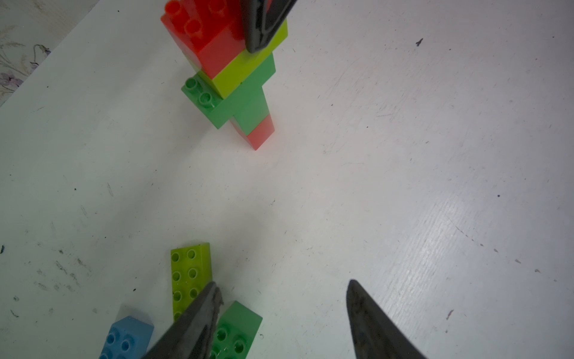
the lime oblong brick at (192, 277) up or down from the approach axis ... down
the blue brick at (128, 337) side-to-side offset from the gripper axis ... left 143 mm
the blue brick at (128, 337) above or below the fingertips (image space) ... below
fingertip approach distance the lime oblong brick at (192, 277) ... 66 mm
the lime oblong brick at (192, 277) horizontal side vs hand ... left
